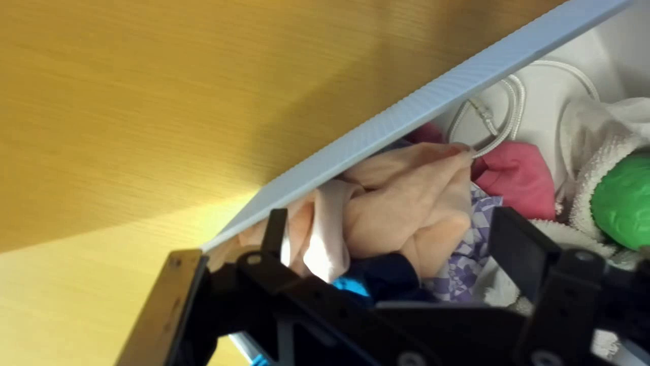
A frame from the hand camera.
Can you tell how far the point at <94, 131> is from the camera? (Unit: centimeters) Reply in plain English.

The depth of the point at <94, 131> is 41.5 cm.

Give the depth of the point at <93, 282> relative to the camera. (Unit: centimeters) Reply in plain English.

In this image, the depth of the point at <93, 282> is roughly 45.8 cm.

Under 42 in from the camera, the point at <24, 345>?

Yes

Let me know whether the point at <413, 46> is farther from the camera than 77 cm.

No

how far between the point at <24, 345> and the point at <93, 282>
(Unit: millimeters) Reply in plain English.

Straight-line distance, the point at <24, 345> to the point at <93, 282>: 152 mm.

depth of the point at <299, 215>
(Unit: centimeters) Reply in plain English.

The point at <299, 215> has a depth from the camera of 24.1 cm.

